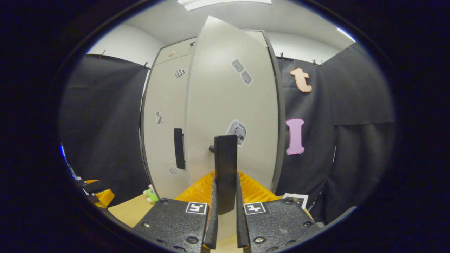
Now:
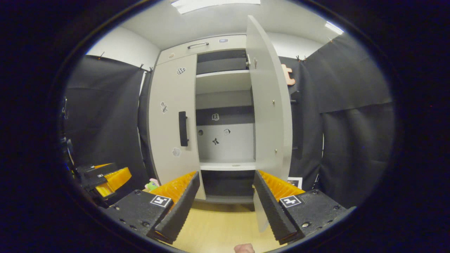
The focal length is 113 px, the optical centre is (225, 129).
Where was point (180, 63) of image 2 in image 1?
[180, 63]
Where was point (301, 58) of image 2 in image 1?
[317, 62]
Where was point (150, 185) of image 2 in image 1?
[149, 192]
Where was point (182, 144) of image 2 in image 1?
[178, 166]
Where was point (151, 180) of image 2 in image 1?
[150, 186]
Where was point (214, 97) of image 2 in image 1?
hidden
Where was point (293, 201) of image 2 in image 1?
on the gripper
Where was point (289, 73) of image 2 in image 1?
[306, 78]
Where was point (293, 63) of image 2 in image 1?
[310, 68]
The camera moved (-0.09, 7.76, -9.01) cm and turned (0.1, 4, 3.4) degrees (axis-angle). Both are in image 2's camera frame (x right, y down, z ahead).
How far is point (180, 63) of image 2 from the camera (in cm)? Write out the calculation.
In image 1: (180, 63)
Lens distortion: too large to triangulate
Depth by eye ≈ 42.2 cm
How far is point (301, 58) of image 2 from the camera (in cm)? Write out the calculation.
In image 1: (317, 62)
Lens distortion: too large to triangulate
Depth by eye ≈ 79.0 cm
